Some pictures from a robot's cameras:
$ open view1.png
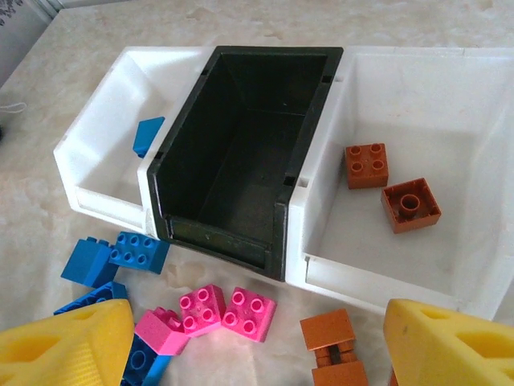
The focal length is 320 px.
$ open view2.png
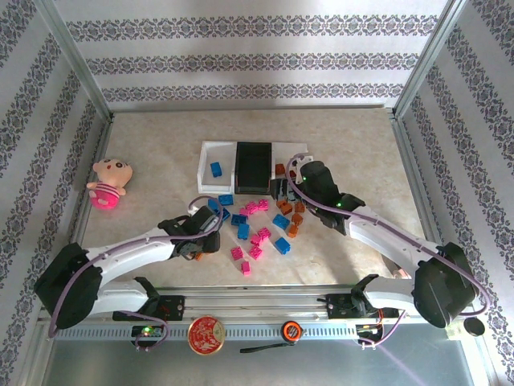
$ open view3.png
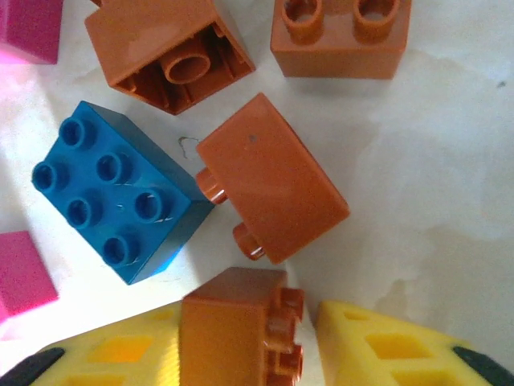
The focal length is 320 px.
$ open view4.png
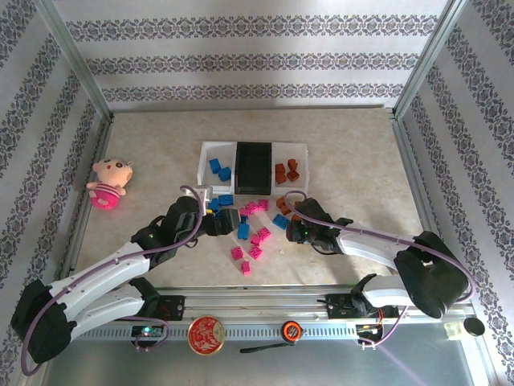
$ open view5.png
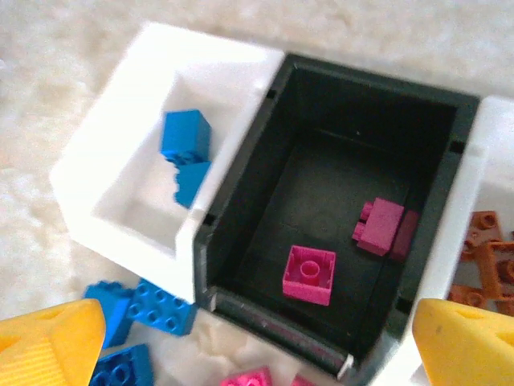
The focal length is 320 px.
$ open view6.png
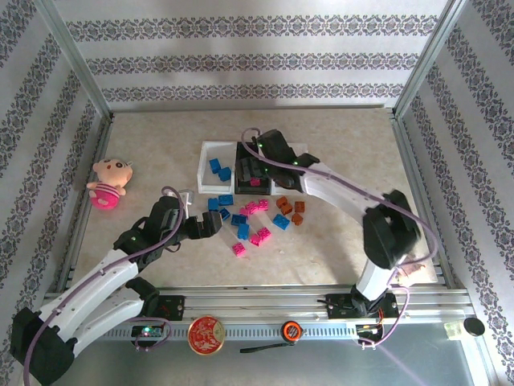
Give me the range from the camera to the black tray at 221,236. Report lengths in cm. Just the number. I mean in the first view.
24.5

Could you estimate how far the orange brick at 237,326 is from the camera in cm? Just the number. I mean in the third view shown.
6.8

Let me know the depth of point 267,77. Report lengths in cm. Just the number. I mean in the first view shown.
29.3

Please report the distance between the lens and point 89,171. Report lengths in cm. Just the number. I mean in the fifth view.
24.1

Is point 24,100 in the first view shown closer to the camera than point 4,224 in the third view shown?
No

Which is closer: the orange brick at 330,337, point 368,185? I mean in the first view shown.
orange brick at 330,337

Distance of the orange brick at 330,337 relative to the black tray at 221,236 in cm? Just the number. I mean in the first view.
10.5

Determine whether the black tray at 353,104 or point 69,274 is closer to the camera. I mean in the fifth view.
black tray at 353,104

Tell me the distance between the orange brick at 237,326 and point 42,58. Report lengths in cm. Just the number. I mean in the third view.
11.8

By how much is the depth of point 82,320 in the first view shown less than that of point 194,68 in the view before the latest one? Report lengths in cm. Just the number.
18.6

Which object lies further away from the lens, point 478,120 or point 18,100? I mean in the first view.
point 18,100

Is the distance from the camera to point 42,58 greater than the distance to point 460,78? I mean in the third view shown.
Yes

